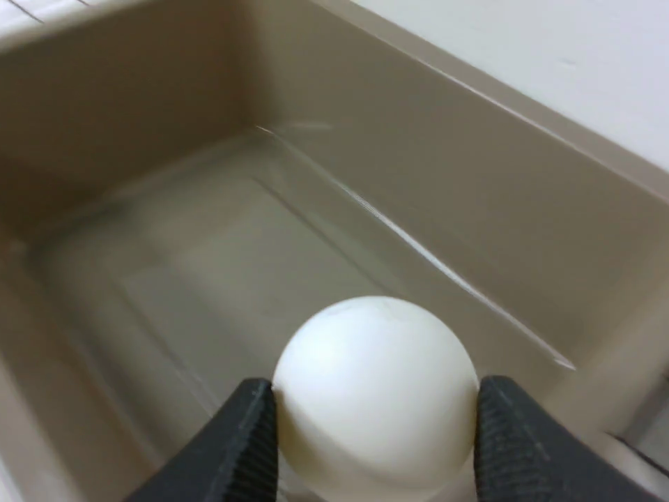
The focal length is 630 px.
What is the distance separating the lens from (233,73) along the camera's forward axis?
15.27 inches

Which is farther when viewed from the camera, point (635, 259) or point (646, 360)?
point (635, 259)

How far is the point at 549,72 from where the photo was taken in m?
0.243

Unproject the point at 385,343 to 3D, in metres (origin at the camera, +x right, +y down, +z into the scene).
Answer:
(0.009, 0.017, 0.114)

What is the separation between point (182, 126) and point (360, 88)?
126 millimetres

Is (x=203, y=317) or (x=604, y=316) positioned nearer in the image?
(x=604, y=316)

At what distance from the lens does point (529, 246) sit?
272mm

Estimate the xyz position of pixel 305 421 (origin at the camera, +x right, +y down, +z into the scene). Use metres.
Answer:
(-0.005, 0.030, 0.110)

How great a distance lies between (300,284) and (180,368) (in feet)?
0.228

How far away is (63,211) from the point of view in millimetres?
343

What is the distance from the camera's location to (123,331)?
290mm

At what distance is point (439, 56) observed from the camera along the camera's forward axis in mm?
276

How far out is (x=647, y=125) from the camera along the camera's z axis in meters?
0.223

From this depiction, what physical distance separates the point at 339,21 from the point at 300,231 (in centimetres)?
10.5

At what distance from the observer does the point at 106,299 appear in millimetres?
303

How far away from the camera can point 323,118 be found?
0.348 meters

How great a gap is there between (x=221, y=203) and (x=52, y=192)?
90mm

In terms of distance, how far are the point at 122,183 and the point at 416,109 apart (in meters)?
0.175

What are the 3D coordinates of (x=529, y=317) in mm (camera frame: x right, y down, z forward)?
(89, 30, 285)

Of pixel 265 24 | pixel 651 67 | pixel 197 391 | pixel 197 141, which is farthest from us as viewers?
pixel 197 141

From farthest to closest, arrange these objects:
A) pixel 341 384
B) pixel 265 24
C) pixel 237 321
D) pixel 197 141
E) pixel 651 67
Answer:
pixel 197 141 → pixel 265 24 → pixel 237 321 → pixel 651 67 → pixel 341 384

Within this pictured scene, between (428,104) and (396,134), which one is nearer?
(428,104)

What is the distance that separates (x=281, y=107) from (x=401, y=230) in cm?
10.8
